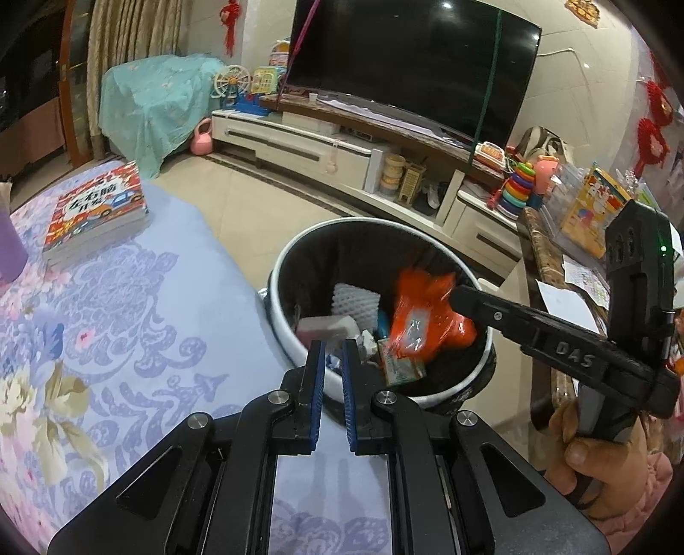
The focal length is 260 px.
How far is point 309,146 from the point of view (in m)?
1.143

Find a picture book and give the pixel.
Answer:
(96, 209)

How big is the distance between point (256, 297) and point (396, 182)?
1.062 metres

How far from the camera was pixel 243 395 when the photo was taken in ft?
0.509

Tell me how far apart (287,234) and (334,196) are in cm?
36.5

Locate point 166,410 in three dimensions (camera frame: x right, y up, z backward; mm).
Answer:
(-109, -87, -138)

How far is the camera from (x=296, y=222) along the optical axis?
3.701ft

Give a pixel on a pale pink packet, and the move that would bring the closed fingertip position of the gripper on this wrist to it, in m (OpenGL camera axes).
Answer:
(327, 327), offset (-0.002, -0.014, -0.149)

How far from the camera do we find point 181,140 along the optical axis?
1312 mm

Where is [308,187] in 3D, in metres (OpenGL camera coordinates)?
(-0.106, 0.486, -1.301)

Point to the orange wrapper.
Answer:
(423, 316)

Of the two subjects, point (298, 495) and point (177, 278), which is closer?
point (298, 495)

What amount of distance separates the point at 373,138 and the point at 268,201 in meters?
0.583

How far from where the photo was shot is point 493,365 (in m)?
0.183

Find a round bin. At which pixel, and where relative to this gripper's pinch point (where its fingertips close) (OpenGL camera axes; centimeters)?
(355, 221), offset (2.7, 9.7, -14.0)

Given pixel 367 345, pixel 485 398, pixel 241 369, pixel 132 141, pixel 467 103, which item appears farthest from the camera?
pixel 132 141

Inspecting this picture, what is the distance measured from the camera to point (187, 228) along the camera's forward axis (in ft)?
0.874

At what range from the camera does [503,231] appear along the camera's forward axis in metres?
0.855

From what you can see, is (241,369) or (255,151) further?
(255,151)

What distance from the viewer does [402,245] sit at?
288mm

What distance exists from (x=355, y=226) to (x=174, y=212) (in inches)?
8.85
